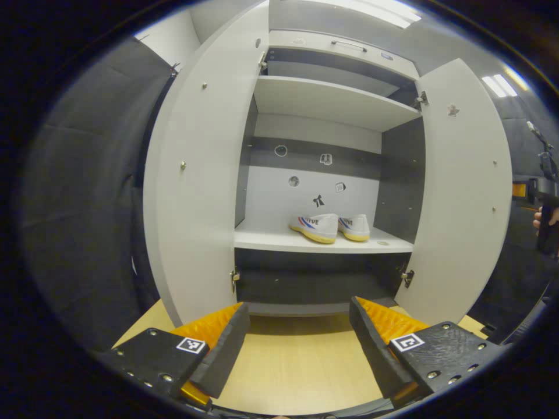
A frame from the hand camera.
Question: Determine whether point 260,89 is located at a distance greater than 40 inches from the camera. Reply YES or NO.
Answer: NO

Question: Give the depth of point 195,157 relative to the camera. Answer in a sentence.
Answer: Point 195,157 is at a depth of 17.3 centimetres.

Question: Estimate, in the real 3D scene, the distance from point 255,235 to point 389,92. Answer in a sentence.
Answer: The 3D distance between point 255,235 and point 389,92 comes to 78.6 centimetres.

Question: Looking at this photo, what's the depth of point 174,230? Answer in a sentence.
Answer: The depth of point 174,230 is 14.5 centimetres.

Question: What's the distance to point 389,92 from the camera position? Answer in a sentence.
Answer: The range from the camera to point 389,92 is 50.5 centimetres.

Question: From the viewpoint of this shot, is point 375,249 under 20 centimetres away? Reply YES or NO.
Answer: NO

